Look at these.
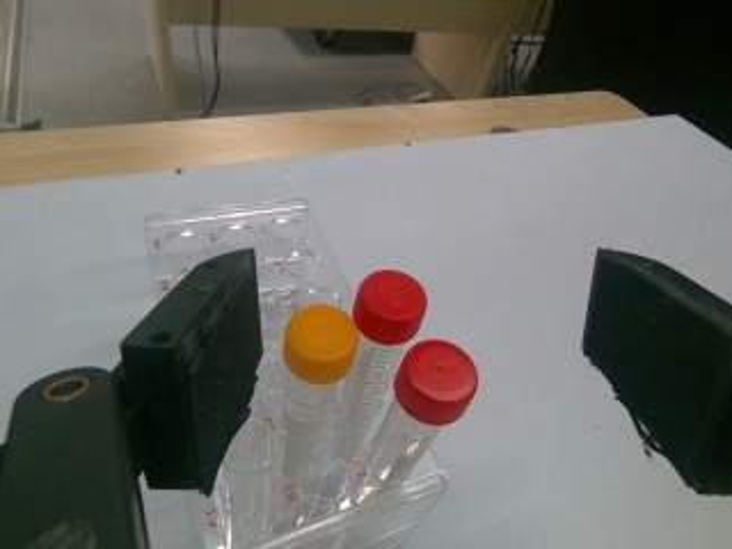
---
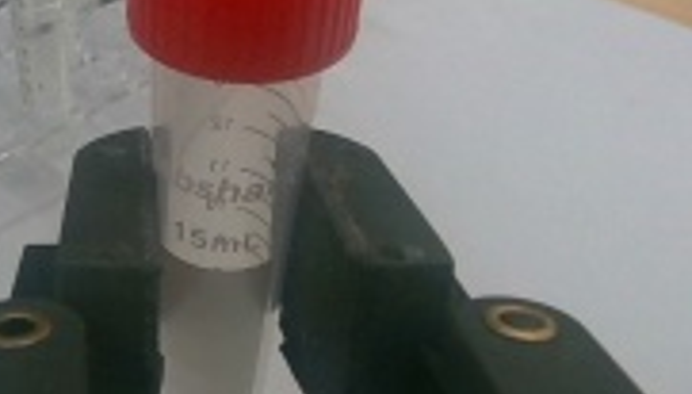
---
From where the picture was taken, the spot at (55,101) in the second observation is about 9.9 inches away.
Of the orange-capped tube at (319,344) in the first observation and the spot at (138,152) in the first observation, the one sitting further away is the spot at (138,152) in the first observation.
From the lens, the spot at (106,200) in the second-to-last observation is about 13.3 inches away.
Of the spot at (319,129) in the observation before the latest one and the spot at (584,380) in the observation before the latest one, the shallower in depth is the spot at (584,380) in the observation before the latest one.
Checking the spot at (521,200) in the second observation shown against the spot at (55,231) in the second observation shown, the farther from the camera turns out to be the spot at (521,200) in the second observation shown.
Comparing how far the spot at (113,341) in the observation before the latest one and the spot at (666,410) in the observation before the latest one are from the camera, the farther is the spot at (113,341) in the observation before the latest one.
